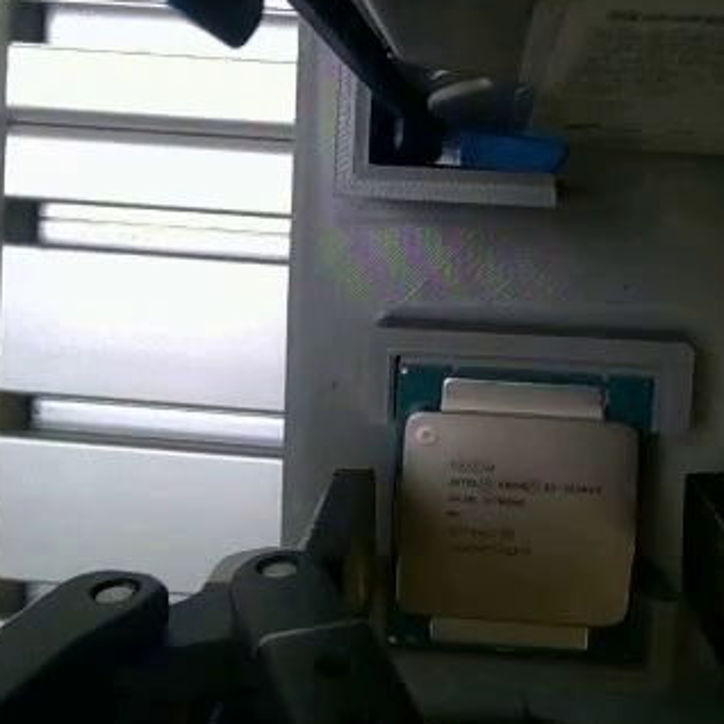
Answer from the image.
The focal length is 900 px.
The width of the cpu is 42 millimeters.
